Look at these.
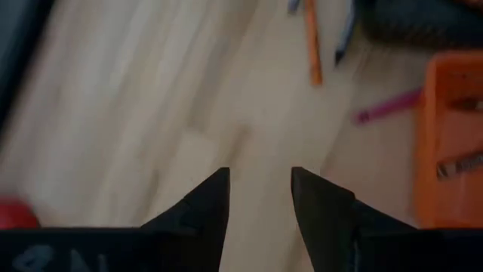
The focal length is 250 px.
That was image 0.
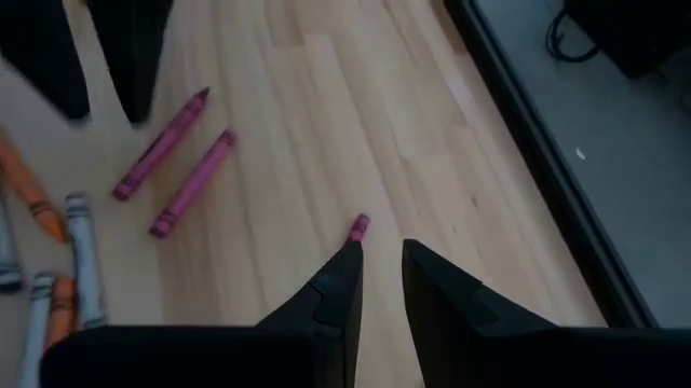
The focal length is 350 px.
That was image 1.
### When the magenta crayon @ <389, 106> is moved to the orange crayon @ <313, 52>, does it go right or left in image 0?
Left

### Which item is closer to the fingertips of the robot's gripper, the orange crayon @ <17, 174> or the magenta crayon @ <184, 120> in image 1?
The magenta crayon

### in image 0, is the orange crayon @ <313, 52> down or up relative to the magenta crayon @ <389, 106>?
Up

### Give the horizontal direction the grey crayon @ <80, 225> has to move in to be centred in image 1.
Right

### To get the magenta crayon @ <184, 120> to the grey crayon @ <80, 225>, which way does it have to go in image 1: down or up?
Down

